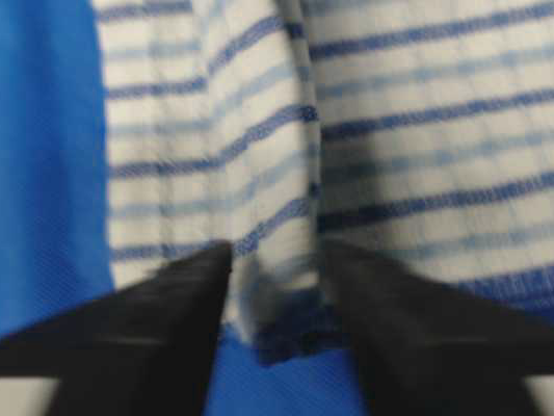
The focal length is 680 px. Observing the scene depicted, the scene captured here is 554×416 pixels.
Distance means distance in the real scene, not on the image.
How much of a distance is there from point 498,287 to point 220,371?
86 millimetres

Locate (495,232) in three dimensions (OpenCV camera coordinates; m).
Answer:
(0.064, 0.007, 0.197)

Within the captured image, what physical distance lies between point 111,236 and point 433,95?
110 mm

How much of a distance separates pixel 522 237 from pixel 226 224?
0.09 meters

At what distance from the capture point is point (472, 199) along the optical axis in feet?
0.66

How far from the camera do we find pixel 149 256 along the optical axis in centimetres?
20.8

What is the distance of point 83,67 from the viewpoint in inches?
9.21

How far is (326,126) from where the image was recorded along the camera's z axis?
210 millimetres

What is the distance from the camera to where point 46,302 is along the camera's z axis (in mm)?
217

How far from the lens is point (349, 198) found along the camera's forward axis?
20.4 cm

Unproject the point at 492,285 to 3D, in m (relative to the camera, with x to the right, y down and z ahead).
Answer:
(0.062, 0.022, 0.196)

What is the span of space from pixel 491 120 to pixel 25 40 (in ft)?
0.53

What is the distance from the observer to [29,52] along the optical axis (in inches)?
9.38

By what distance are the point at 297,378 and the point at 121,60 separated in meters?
0.12

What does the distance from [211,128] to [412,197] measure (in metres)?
0.07

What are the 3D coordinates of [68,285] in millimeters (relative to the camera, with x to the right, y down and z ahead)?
(-68, 25, 218)

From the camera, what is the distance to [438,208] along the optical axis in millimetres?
201

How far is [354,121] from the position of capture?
21.0 cm
